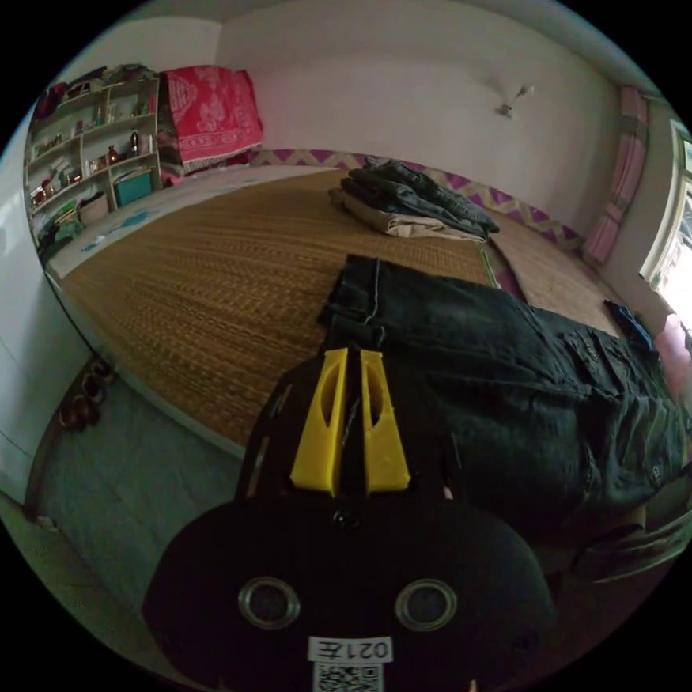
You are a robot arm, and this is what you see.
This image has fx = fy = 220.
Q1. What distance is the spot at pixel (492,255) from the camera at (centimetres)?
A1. 64.9 cm.

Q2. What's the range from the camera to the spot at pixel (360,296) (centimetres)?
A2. 32.5 cm.

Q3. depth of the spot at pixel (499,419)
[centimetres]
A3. 20.8 cm.

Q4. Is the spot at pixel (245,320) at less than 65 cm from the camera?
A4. Yes.

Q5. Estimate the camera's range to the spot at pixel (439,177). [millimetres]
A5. 1737 mm.

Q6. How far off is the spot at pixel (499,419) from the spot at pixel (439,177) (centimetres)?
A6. 244.4 cm.

